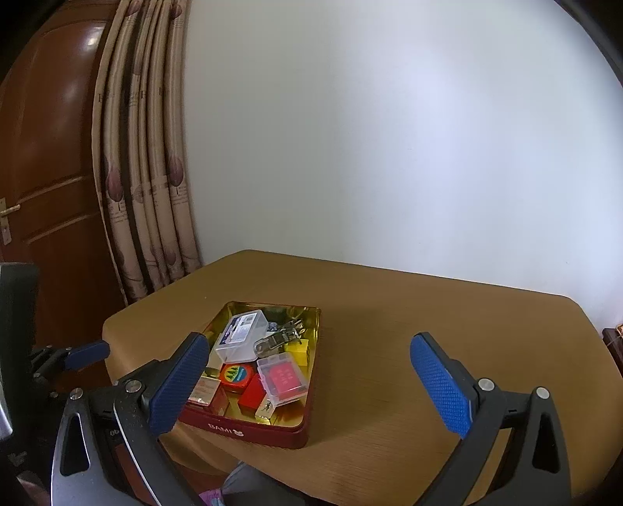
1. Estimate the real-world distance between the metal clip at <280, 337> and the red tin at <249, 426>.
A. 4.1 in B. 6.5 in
B
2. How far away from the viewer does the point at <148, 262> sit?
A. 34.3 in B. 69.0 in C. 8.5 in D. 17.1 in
A
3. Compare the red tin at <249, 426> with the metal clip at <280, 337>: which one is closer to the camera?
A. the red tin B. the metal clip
A
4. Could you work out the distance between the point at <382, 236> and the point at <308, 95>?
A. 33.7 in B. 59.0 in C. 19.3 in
C
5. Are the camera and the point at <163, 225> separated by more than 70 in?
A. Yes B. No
B
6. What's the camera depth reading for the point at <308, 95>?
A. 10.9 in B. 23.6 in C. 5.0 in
B
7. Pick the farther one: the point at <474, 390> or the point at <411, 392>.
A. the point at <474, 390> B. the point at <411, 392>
B
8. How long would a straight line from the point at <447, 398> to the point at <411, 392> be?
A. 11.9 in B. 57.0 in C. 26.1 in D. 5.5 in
A
